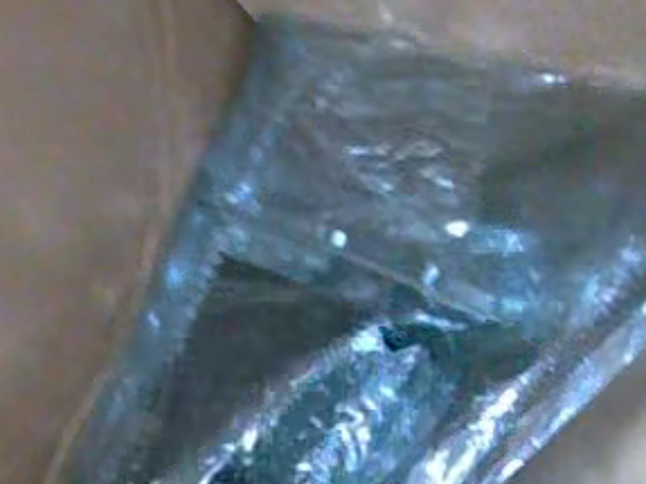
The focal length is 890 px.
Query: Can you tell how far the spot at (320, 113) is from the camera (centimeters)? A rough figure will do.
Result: 26
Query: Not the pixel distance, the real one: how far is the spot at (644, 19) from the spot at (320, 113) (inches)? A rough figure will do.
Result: 4
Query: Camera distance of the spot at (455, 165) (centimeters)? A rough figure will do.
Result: 25
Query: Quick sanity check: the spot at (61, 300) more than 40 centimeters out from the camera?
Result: no
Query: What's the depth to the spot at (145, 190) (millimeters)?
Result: 261
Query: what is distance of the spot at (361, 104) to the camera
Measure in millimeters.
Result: 260
